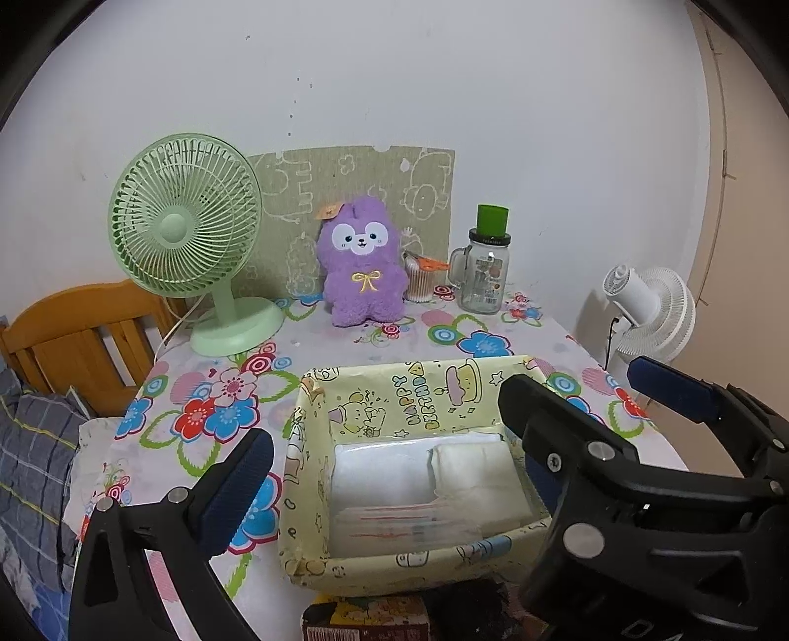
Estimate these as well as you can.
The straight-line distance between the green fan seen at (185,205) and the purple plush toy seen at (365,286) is 0.285 m.
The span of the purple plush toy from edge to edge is 0.122 m.
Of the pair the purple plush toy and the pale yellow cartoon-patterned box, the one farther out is the purple plush toy.
